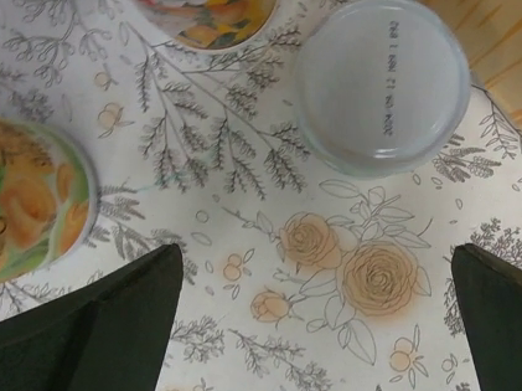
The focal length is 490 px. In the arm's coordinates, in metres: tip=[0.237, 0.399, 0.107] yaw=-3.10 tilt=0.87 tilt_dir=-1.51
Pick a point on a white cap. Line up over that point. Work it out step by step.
White cap: at (383, 76)
Where the gripper would land: (325, 230)
Offset right in the picture: about 0.023 m
Offset up in the picture: about 0.062 m
Picture right, in the arm's axes = (cos(yaw), sin(yaw)) = (cos(-3.10), sin(-3.10)) = (-0.999, -0.042)
Picture up, in the arm's axes = (-sin(yaw), cos(yaw)) = (0.042, -0.999)
Move = offset right * picture right + offset up * picture up = 0.023 * (-0.999, -0.042) + 0.062 * (0.042, -0.999) = (-0.020, -0.063) m
Target = tip + move = (0.237, 0.399) + (-0.020, -0.063) = (0.217, 0.336) m
Distance to move = sqrt((-0.020)^2 + (-0.063)^2) = 0.066 m
Lined up before the move (within 0.02 m)? 0.066 >= 0.02, so no
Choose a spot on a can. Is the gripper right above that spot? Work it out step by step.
Can: at (9, 201)
Where the gripper would land: (325, 230)
Offset right in the picture: about -0.115 m
Offset up in the picture: about 0.016 m
Picture right, in the arm's axes = (cos(yaw), sin(yaw)) = (cos(-3.10), sin(-3.10)) = (-0.999, -0.042)
Picture up, in the arm's axes = (-sin(yaw), cos(yaw)) = (0.042, -0.999)
Move = offset right * picture right + offset up * picture up = -0.115 * (-0.999, -0.042) + 0.016 * (0.042, -0.999) = (0.116, -0.011) m
Target = tip + move = (0.237, 0.399) + (0.116, -0.011) = (0.353, 0.388) m
Distance to move = sqrt(0.116^2 + (-0.011)^2) = 0.117 m
Lined up (within 0.02 m)? 0.117 >= 0.02, so no
